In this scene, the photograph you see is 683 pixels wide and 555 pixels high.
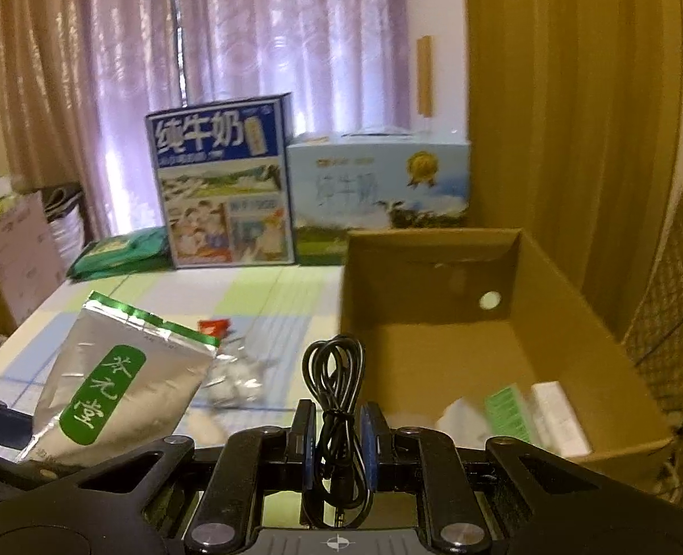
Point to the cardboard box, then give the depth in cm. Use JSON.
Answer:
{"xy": [429, 326], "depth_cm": 53.3}

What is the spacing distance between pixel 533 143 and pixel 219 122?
553 mm

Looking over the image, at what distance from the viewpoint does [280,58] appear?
1400mm

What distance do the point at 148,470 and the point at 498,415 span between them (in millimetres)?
312

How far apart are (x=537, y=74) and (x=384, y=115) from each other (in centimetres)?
84.9

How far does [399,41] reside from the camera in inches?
52.37

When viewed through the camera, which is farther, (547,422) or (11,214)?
(11,214)

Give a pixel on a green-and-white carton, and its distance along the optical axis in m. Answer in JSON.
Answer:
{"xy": [509, 411], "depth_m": 0.321}

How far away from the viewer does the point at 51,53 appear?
52.06 inches

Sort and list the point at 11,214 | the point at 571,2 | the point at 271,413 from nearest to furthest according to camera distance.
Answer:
the point at 271,413 < the point at 571,2 < the point at 11,214

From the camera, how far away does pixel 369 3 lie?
126.6 cm

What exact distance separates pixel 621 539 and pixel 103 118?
6.139 feet

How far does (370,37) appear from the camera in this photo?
1.32 metres

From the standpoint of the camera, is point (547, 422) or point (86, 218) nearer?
point (547, 422)

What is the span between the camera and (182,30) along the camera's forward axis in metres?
1.32

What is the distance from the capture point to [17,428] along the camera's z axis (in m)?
0.15

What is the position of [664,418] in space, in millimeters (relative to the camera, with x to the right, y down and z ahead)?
(205, 84, 201)

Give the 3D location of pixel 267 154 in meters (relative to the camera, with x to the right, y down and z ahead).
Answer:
(-0.110, -0.187, 0.619)

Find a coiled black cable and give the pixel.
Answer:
(336, 394)

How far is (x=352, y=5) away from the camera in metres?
1.28
